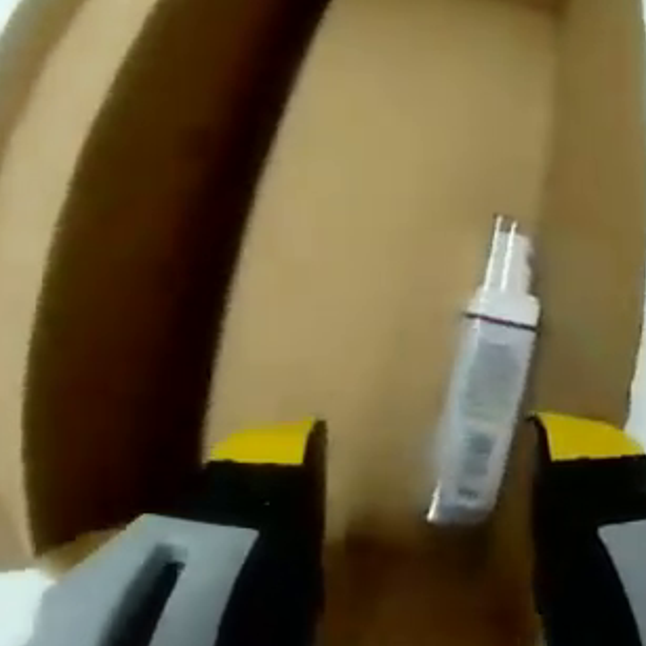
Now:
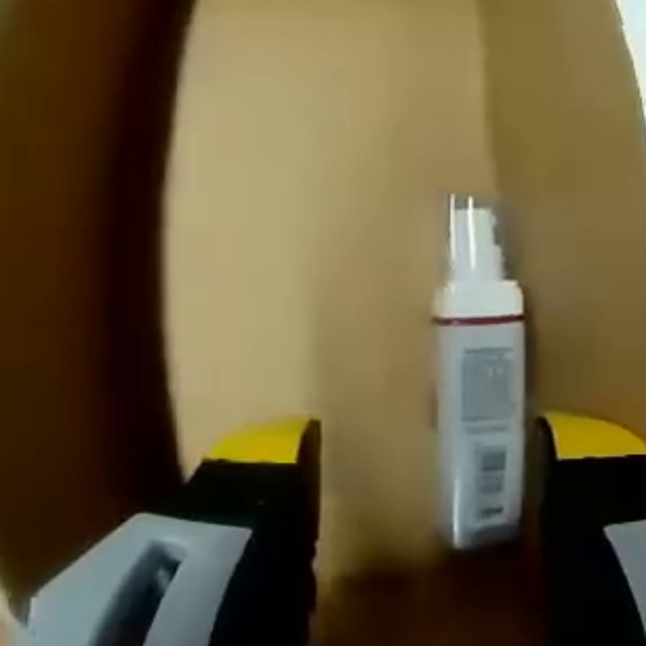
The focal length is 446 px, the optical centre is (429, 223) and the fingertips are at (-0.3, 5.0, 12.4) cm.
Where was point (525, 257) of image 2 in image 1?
[545, 280]
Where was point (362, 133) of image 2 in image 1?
[436, 159]
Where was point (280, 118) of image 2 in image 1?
[374, 133]
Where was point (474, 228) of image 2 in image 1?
[512, 249]
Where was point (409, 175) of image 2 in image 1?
[464, 205]
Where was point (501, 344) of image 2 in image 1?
[513, 348]
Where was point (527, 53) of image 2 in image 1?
[581, 116]
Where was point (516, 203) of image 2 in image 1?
[548, 236]
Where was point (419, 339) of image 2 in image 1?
[444, 337]
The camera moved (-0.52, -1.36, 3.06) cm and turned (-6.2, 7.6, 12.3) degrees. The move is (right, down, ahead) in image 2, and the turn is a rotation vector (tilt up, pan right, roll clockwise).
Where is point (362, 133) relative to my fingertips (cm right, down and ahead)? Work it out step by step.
In image 1: (436, 159)
Lens distortion: too large to triangulate
Depth ≈ 16.1 cm
Right of the camera = (x - centre x) · depth / focal length = (362 - 429) · 16.1 / 446 = -2.4 cm
Down from the camera = (y - centre y) · depth / focal length = (133 - 223) · 16.1 / 446 = -3.2 cm
Offset = (right, down, depth) - fingertips = (-2.4, -3.2, 16.1) - (-0.3, 5.0, 12.4) = (-2.1, -8.2, 3.7) cm
Would the fingertips close on that exact spot? no
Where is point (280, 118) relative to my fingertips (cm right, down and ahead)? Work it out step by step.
In image 1: (374, 133)
Lens distortion: too large to triangulate
Depth ≈ 15.5 cm
Right of the camera ≈ -5.5 cm
Down from the camera ≈ -3.9 cm
Offset = (right, down, depth) - fingertips = (-5.5, -3.9, 15.5) - (-0.3, 5.0, 12.4) = (-5.2, -8.9, 3.1) cm
Would the fingertips close on that exact spot? no
